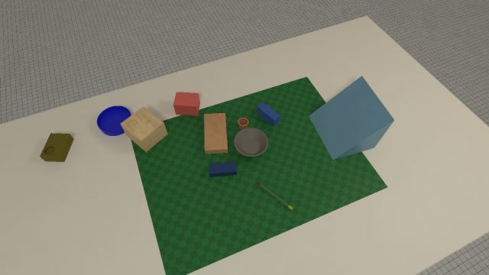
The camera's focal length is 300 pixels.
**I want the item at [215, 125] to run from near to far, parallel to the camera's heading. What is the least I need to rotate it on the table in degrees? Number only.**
7

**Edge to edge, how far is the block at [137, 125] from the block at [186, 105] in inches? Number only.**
2.5

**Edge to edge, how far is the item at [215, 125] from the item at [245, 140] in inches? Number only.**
0.8

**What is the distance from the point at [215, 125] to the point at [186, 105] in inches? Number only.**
4.1

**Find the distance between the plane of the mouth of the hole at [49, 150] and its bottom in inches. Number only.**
0.3

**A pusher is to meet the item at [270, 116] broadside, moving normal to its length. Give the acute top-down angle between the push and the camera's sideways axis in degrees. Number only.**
45

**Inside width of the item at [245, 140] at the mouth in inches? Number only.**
3.4

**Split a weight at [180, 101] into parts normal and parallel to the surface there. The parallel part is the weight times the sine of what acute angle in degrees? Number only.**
2

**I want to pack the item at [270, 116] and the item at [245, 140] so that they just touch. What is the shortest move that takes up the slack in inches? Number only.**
2.0

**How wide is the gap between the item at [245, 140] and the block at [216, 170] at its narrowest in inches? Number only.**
1.0

